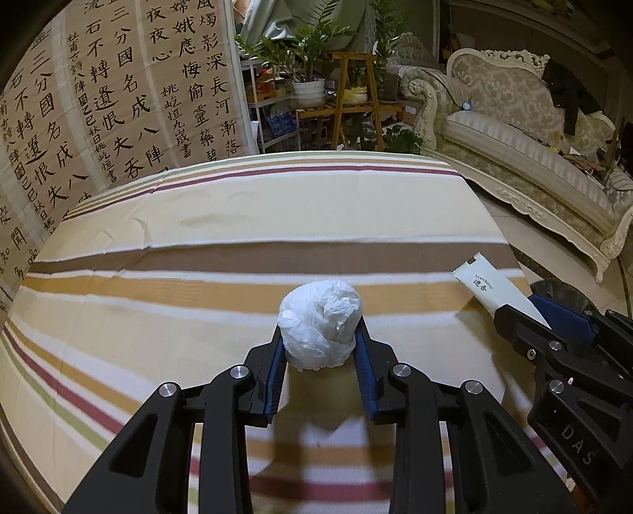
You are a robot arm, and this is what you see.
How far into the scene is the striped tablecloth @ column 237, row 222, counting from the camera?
Approximately 8.2in.
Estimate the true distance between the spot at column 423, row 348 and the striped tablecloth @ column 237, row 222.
Somewhere around 7.1in.
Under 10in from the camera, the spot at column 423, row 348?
yes
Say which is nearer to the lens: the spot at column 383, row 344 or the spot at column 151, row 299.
The spot at column 383, row 344 is closer.
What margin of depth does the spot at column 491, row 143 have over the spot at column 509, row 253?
It's 31.6in farther away.
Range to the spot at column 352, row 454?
The spot at column 352, row 454 sits about 3.6in away.
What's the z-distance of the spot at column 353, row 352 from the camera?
Maybe 4.2in.
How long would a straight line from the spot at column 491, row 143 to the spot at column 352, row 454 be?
Looks like 58.9in.
